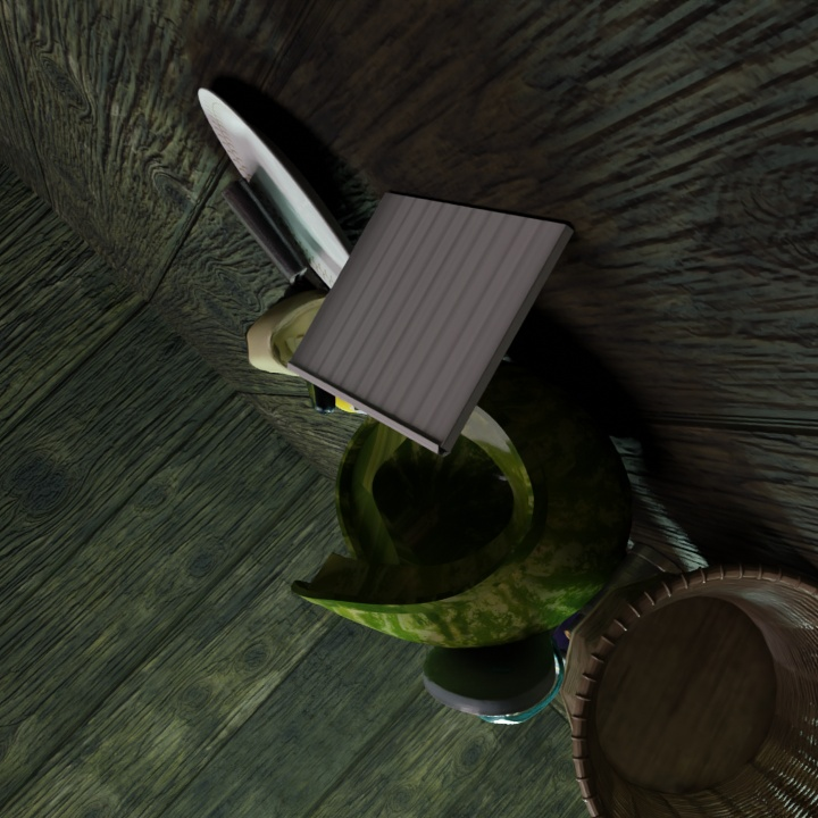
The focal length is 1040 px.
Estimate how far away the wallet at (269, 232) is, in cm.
96.7
